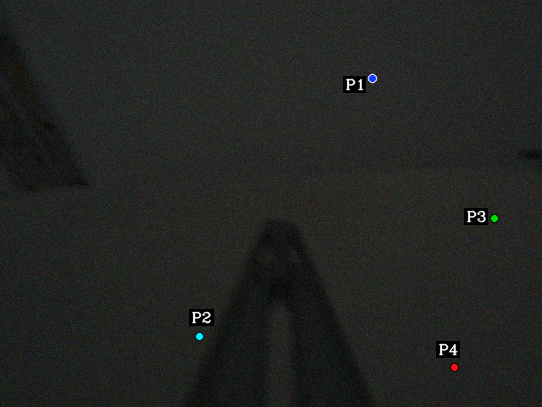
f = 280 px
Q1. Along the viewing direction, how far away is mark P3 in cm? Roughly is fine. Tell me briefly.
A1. I'd estimate 31 cm.

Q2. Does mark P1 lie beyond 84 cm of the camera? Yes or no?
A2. no

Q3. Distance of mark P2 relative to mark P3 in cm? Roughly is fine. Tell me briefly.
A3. Around 33 cm.

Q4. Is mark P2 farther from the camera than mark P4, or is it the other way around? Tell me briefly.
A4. Mark P2, I'd say.

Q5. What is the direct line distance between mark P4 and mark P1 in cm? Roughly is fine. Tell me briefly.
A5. 53 cm or so.

